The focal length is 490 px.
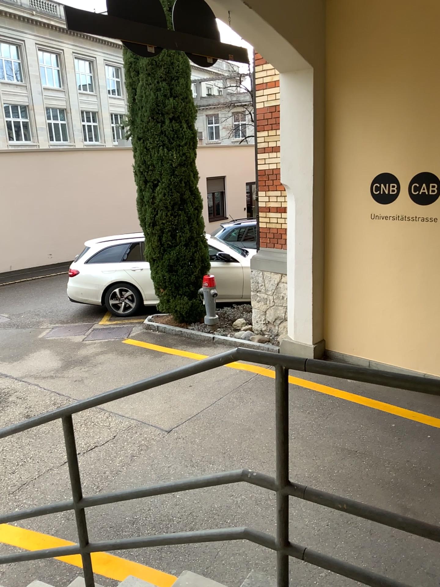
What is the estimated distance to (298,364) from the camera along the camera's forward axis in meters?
1.48

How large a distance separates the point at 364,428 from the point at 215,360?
3.24 m

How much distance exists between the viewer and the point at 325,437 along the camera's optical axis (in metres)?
4.33

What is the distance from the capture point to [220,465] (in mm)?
3986

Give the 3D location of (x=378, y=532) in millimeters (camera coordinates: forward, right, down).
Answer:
(3281, 1074, 1652)

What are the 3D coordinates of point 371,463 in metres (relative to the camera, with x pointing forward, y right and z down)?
(3.95, 1.24, 1.43)

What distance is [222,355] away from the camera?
1.65 meters

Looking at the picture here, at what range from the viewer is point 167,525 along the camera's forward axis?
3.31m

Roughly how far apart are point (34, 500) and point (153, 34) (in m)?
3.70

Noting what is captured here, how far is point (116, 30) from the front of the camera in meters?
3.50

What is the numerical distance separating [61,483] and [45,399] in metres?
1.01

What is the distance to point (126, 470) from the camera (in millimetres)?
3986

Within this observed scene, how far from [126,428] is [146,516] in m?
1.38

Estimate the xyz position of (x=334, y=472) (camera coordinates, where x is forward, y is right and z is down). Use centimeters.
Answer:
(384, 91, 146)

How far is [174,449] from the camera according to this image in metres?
4.27

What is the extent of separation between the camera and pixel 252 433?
14.6 feet

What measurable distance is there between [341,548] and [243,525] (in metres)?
0.65
